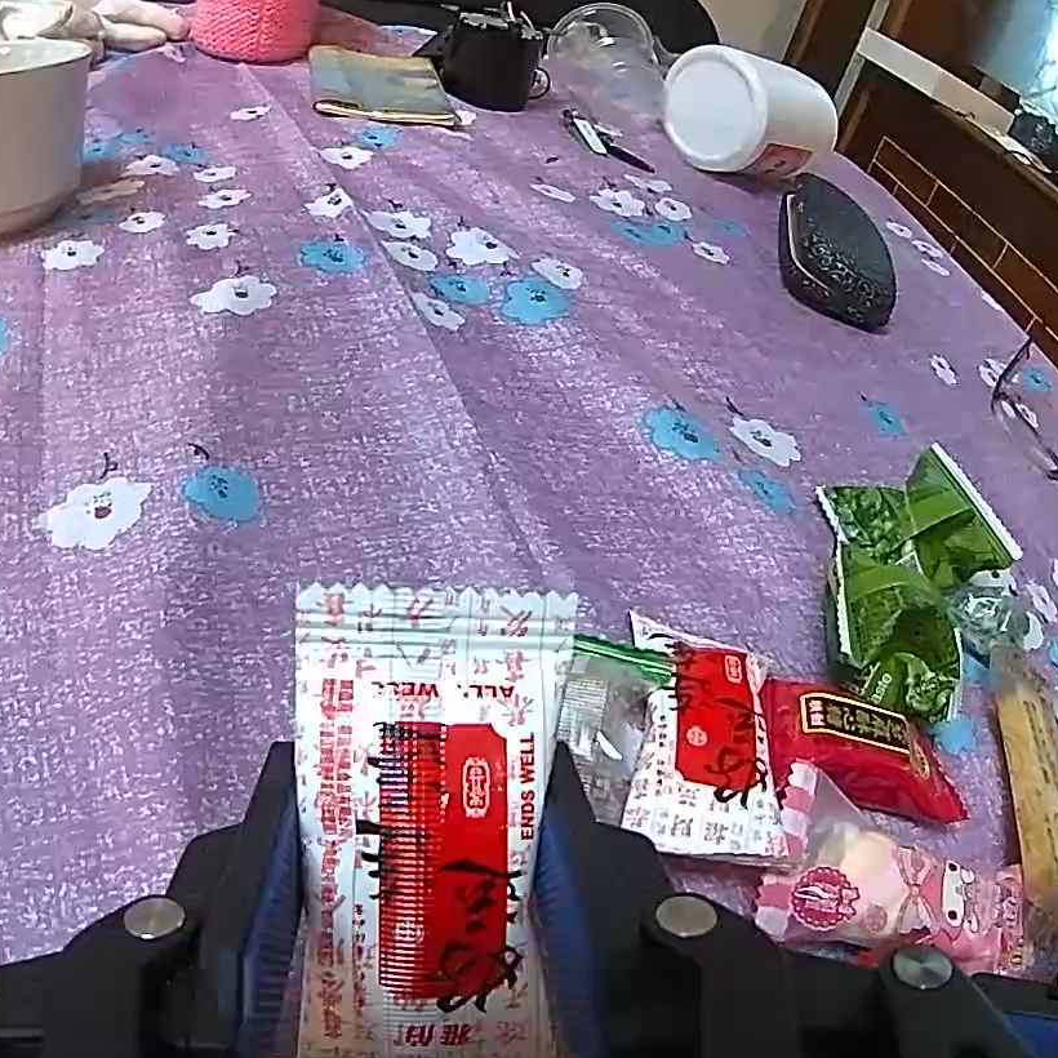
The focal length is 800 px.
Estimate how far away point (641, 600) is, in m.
0.199
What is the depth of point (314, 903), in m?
0.099
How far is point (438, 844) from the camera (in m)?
0.099
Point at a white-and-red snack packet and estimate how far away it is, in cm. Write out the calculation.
Location: (426, 697)
Opposite edges: (301, 823), (535, 833)
Span in pixels = √((535 − 301)² + (833 − 823)²) = 234 px
Real span ≈ 3.1 cm
Depth = focal length × real span ÷ span in pixels = 800 × 3.1 ÷ 234 = 10.6 cm
